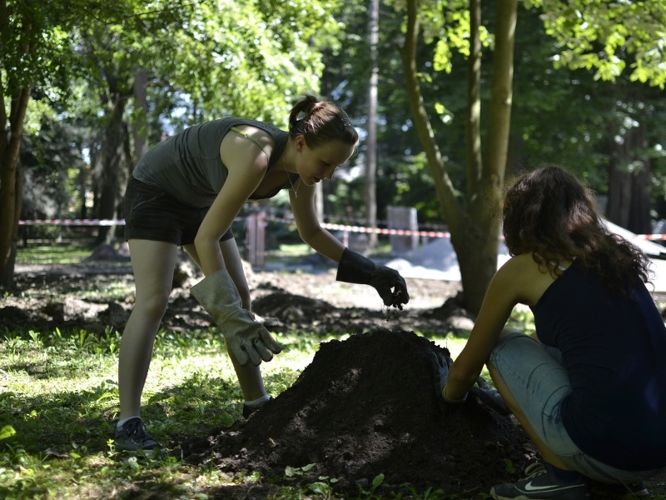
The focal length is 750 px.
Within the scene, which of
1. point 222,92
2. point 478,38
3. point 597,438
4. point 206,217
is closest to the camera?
point 597,438

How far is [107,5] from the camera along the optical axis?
22.6 ft

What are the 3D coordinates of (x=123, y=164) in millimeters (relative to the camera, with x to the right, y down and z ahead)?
(-5956, -2427, 21182)

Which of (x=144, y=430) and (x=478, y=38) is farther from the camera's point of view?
(x=478, y=38)

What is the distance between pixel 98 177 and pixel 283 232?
9504mm

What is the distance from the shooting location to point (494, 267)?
25.7 ft

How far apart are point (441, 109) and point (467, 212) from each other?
1370 millimetres

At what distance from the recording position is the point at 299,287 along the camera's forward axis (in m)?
11.8

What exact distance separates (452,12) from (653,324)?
7252 mm

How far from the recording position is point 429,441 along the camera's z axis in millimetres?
3044

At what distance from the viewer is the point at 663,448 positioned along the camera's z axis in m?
2.45

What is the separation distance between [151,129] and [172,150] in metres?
20.4

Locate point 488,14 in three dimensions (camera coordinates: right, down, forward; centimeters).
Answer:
(383, -581, 1857)

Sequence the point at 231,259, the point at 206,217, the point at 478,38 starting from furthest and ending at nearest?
the point at 478,38 → the point at 231,259 → the point at 206,217

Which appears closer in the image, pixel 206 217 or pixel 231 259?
pixel 206 217

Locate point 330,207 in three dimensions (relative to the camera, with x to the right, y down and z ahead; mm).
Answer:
(-142, -2058, 35942)

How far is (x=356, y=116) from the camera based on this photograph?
3487 cm

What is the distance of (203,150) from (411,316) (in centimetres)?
535

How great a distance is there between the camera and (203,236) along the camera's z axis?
9.79ft

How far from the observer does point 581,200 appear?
2.71 metres

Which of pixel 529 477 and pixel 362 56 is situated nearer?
pixel 529 477

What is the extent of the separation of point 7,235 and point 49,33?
12.7 ft

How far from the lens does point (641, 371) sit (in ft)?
8.01
